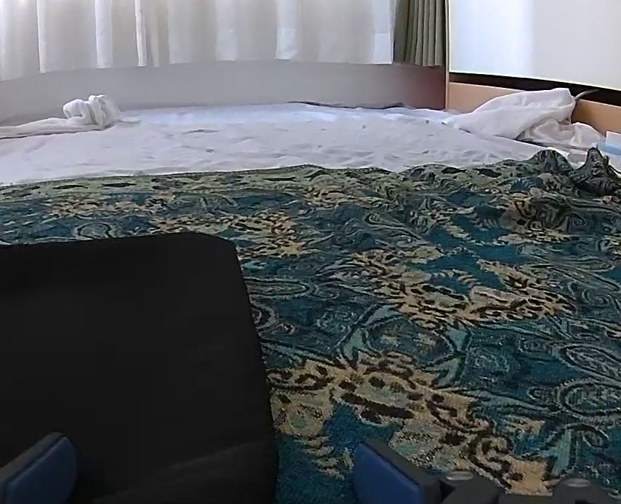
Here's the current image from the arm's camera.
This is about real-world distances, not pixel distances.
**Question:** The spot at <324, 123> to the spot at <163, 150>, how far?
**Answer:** 483 mm.

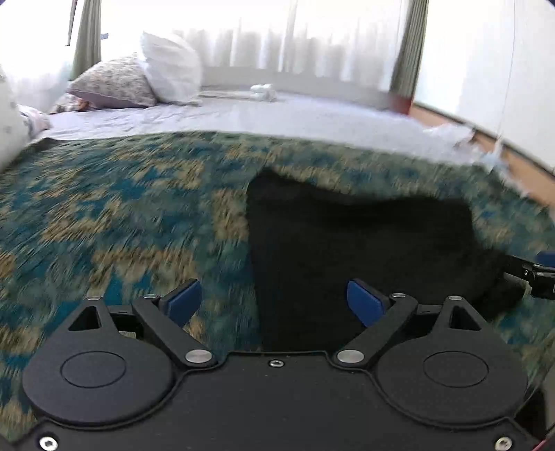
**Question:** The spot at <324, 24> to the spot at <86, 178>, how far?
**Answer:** 1698 mm.

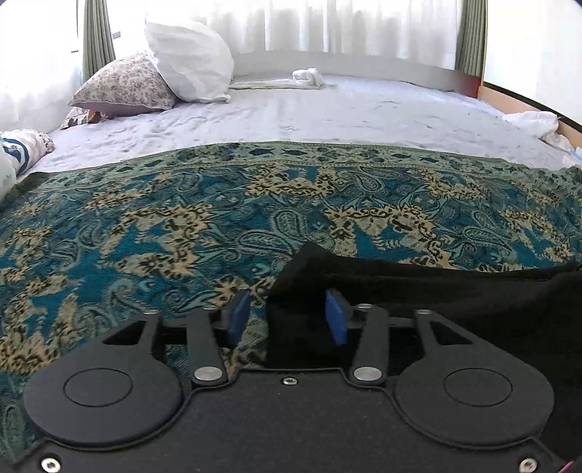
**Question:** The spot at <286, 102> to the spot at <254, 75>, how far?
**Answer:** 694 mm.

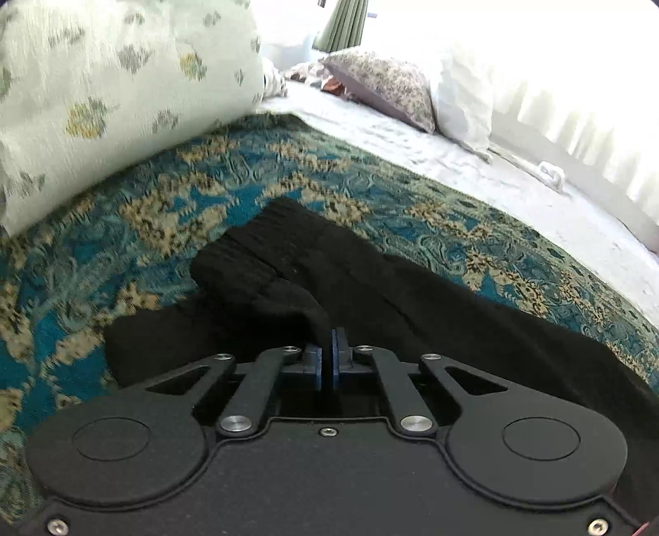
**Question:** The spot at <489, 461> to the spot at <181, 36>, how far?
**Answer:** 460 mm.

